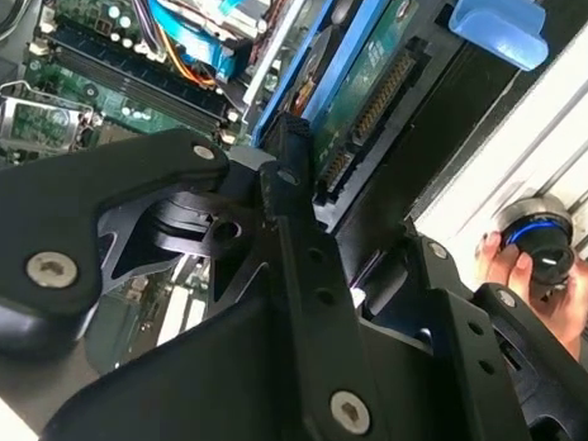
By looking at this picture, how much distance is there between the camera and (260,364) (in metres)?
0.07

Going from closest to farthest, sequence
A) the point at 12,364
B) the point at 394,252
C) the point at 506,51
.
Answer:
the point at 12,364
the point at 506,51
the point at 394,252

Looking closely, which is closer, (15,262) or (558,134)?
(15,262)

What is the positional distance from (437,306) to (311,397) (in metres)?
0.04

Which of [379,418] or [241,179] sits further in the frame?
[241,179]

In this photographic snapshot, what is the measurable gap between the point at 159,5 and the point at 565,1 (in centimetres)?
16.2

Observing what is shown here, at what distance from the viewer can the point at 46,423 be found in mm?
61

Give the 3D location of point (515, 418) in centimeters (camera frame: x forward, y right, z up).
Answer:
(7.7, 3.4, -3.0)

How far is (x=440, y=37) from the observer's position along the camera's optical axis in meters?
0.11

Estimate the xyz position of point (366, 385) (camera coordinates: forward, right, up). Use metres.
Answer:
(0.070, 0.010, -0.023)

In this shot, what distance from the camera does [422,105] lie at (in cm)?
11.6

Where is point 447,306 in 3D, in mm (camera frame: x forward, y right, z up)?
(97, 29, -16)

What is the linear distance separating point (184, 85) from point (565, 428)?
1.081ft

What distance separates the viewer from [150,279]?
1.623 feet

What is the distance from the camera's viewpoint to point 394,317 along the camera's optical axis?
12.0 cm

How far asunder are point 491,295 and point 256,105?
0.17m

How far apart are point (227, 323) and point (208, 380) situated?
1.1cm

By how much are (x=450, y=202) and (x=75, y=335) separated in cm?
43.8

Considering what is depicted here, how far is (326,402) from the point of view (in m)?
0.07

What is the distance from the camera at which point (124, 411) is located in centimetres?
5.9

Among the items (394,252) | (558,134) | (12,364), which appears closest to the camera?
(12,364)

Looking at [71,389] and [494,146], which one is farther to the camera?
[494,146]

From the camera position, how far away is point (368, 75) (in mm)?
122
